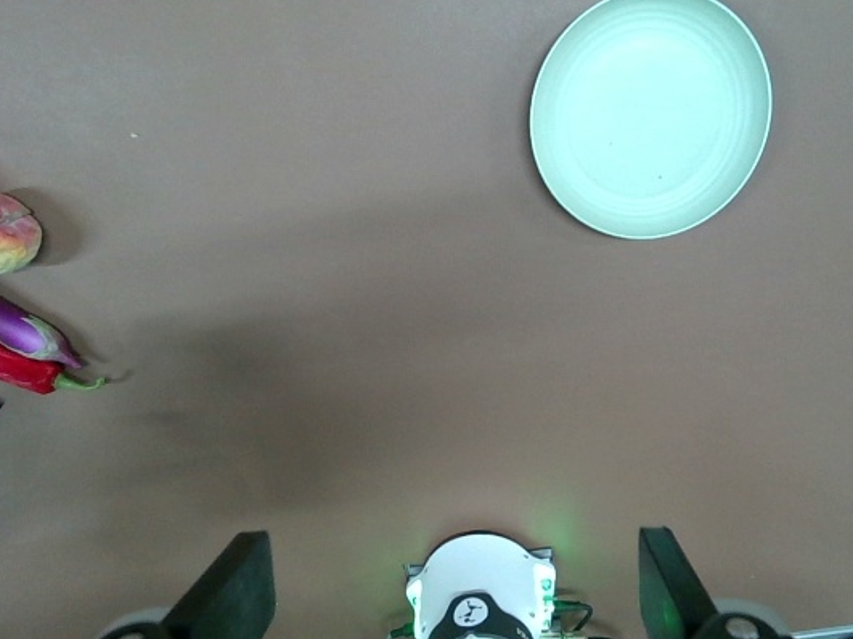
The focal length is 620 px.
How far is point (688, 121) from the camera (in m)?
0.583
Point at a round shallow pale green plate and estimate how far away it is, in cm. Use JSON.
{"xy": [651, 95], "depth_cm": 57.6}
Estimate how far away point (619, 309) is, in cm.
65.6
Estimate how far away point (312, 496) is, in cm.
73.5
